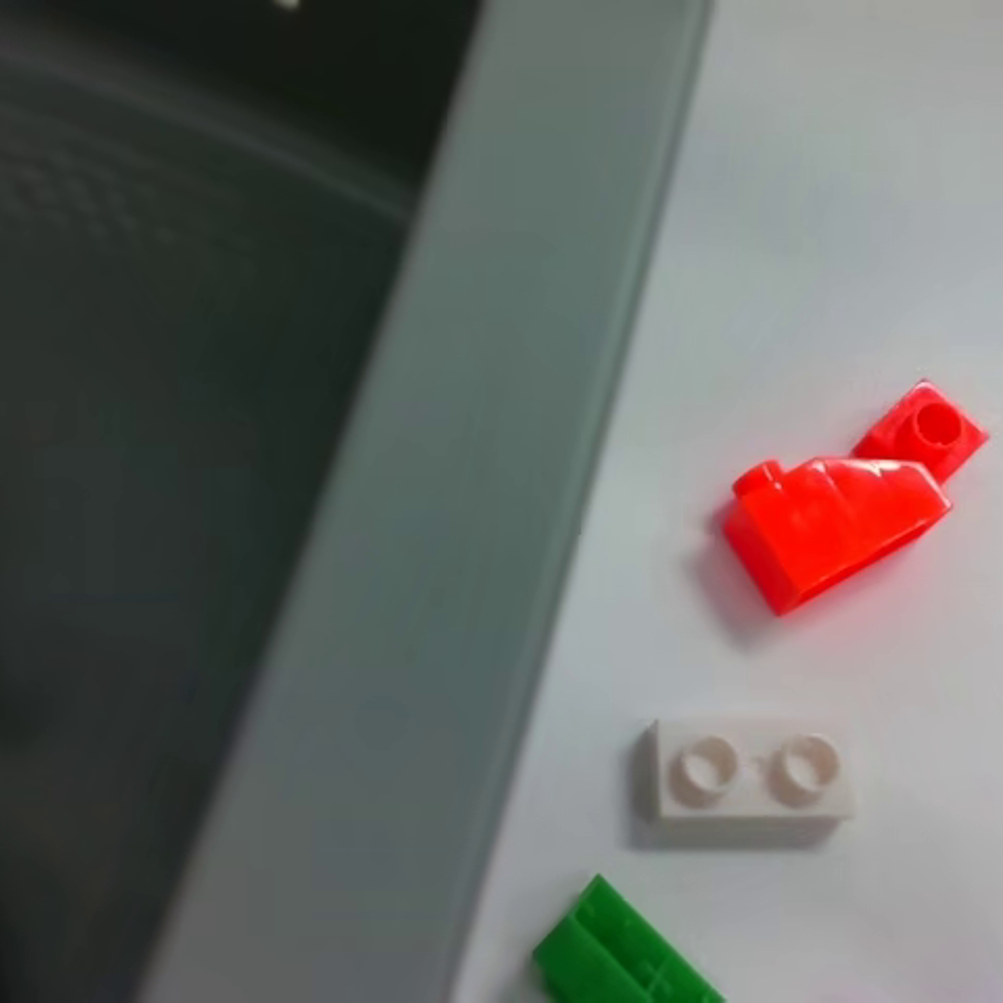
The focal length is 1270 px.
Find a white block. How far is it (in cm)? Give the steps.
Position in the image: (747, 778)
Edges: (652, 775), (849, 775)
Size in the image = 849 − 652 = 197 px
True size ≈ 3.1 cm
Depth = focal length × true size / size in the image = 1270 × 3.1 / 197 = 20.0 cm
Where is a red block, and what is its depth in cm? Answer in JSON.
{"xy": [830, 523], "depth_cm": 21.2}
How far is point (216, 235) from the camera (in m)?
0.230
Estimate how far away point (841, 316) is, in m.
0.241
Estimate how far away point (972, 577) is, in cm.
22.6
